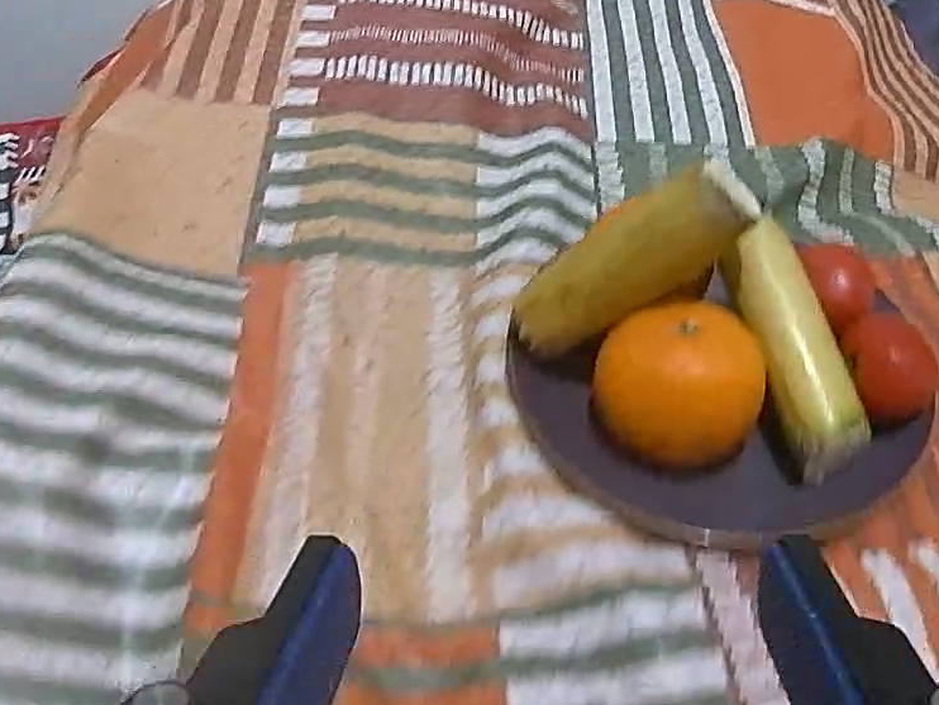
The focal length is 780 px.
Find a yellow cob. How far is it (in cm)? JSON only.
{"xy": [670, 233], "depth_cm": 28.5}
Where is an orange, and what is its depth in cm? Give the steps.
Location: (676, 387)
Edge pixels: (592, 385), (764, 385)
Apparent size = 764 - 592 = 172 px
Actual size ≈ 6.7 cm
Distance from the camera = focal length * actual size / apparent size = 780 * 6.7 / 172 = 30.4 cm
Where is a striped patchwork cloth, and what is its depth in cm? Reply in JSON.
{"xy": [241, 342], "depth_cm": 34.2}
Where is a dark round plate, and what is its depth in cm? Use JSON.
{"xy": [753, 496], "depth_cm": 29.9}
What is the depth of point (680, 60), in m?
0.518
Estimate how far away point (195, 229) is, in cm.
36.7
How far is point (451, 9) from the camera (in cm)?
47.5
